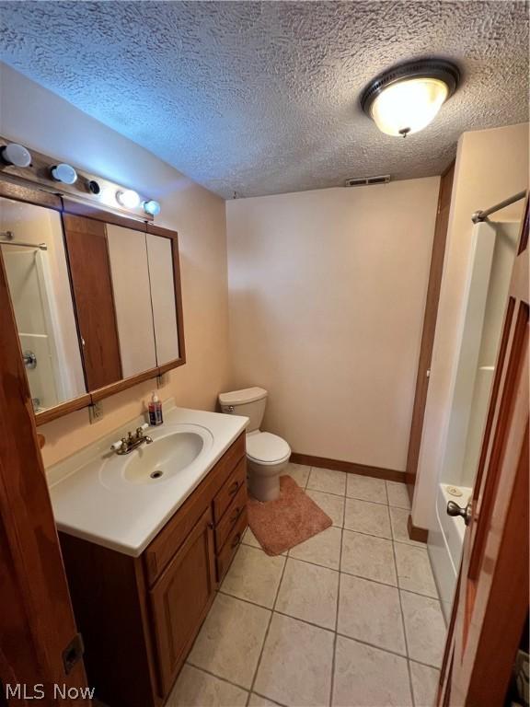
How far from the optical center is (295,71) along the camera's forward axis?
960 mm

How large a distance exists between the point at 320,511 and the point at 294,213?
2238mm

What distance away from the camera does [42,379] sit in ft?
3.49

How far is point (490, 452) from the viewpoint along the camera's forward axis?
0.64 metres

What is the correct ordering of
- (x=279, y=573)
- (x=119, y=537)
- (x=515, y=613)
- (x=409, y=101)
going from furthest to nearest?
(x=279, y=573) → (x=409, y=101) → (x=119, y=537) → (x=515, y=613)

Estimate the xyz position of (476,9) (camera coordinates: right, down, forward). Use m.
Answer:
(0.56, -0.91, 0.75)

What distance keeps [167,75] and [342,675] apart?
243 cm

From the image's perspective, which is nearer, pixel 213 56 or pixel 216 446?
pixel 213 56

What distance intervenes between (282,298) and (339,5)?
1662mm

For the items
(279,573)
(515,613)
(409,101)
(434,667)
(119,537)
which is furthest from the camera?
(279,573)

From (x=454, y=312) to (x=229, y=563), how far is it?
188 centimetres

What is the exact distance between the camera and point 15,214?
0.93 m

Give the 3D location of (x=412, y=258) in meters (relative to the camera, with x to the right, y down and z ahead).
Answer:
(1.04, -0.67, 2.00)

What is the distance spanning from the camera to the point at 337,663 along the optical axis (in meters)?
1.25

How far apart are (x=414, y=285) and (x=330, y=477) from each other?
169 cm

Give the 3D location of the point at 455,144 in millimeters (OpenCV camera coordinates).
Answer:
(982, -1077, 1467)

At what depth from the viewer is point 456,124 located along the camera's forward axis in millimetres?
1307

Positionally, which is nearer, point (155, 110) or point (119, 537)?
point (119, 537)

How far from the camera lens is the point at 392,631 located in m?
1.37

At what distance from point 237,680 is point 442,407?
1638 millimetres

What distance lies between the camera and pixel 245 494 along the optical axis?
1756 mm

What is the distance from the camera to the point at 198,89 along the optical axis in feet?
3.44

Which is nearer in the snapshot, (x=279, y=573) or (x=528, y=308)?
(x=528, y=308)
